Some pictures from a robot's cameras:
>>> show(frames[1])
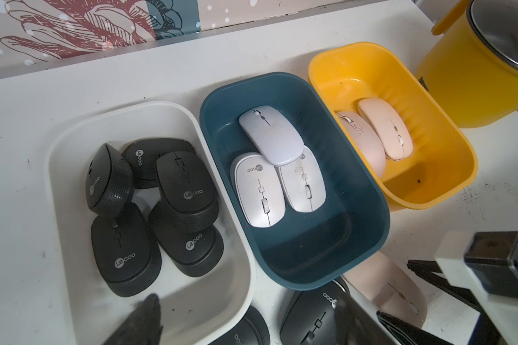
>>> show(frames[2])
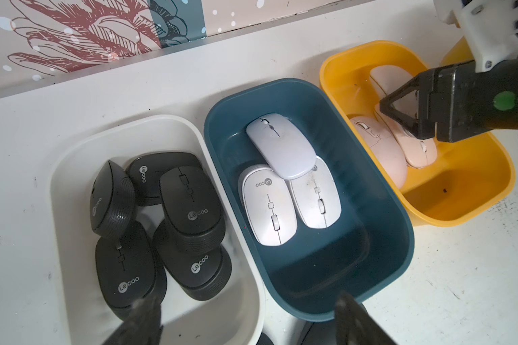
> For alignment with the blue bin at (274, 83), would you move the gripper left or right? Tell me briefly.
Easy: right.
